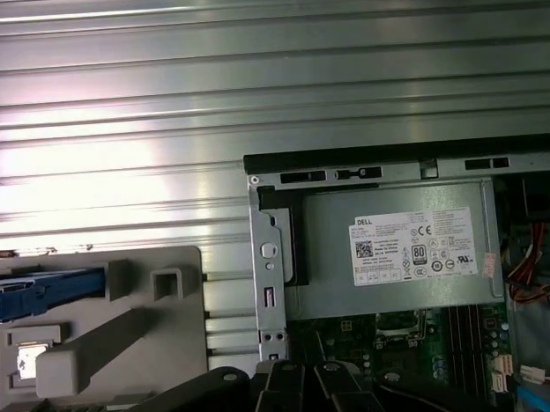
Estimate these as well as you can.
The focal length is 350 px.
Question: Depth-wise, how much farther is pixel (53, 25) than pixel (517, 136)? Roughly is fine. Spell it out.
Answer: Seven inches.

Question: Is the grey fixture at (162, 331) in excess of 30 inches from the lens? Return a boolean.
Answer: False

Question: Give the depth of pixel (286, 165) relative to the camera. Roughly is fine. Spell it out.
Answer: Eight inches.

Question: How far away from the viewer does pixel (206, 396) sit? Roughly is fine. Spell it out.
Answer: Four inches.

